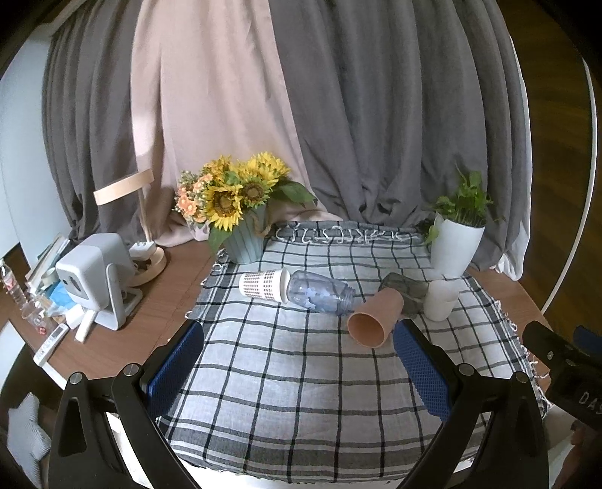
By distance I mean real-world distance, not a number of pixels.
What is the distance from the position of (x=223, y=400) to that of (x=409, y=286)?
385 mm

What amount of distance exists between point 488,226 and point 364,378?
1.775 ft

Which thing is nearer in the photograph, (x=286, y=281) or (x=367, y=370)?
(x=367, y=370)

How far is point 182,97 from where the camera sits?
45.5 centimetres

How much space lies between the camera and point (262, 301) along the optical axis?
47.1 cm

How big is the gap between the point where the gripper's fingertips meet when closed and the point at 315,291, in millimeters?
289

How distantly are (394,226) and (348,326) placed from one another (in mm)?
402

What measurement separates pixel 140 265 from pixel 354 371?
0.590 metres

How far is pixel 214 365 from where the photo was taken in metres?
0.338

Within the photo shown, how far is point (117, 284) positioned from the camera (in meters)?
0.374

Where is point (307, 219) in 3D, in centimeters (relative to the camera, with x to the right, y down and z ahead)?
(2.8, -10.7, 69.5)

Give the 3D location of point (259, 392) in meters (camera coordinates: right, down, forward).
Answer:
(-0.057, 0.206, 0.299)

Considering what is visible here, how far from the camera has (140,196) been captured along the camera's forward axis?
0.577 metres

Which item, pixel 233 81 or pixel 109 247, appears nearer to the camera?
pixel 109 247

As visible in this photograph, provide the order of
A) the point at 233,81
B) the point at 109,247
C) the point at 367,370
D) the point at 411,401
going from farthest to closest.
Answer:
1. the point at 233,81
2. the point at 109,247
3. the point at 367,370
4. the point at 411,401

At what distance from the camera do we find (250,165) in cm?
49.8

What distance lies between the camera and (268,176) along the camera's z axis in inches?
19.31

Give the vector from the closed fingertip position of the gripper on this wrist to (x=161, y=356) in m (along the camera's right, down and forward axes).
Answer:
(-0.053, 0.005, -0.058)

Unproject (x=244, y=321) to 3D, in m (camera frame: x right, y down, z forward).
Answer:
(-0.102, 0.127, 0.421)

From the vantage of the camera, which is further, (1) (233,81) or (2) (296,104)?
(2) (296,104)

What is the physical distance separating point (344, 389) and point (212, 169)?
0.473 m

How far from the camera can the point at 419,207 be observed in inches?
24.81

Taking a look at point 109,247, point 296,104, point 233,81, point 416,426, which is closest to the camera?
point 416,426

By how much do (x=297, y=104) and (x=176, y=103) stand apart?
1.102ft

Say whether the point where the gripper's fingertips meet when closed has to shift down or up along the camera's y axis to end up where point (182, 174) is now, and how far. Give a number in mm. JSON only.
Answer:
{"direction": "up", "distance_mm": 204}

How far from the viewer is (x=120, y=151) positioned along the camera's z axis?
1.752ft

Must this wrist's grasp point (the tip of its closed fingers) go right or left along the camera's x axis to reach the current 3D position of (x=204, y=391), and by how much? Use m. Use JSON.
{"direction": "left", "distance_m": 0.145}
